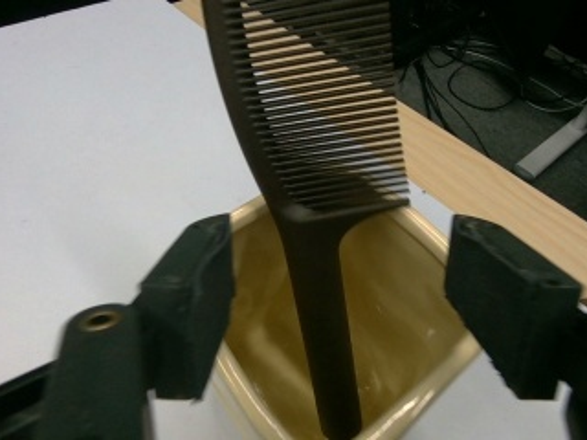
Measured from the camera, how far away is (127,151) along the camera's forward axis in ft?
1.001

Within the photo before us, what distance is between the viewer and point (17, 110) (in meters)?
0.328

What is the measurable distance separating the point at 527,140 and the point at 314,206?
4.854ft

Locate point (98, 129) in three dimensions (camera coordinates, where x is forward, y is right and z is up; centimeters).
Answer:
(31.9, -15.4, 7.2)

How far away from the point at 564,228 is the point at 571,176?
44.68 inches

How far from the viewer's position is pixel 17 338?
216 mm

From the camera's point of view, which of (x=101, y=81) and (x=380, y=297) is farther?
(x=101, y=81)

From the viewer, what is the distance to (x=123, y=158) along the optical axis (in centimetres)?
30.0

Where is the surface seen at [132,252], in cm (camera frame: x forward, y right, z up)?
(25.1, -10.0, -2.0)

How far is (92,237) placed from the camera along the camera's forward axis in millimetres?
257

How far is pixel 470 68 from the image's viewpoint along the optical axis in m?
1.565

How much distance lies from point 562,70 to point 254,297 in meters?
1.853

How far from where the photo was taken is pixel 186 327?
0.066m

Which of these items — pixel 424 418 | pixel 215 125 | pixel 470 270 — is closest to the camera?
pixel 470 270

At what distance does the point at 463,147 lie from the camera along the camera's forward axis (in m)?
0.350

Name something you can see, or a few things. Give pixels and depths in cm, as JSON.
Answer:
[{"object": "comb", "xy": [314, 138], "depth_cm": 9.4}]

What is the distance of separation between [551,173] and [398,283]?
1.323 meters

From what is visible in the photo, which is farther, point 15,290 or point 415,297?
point 15,290
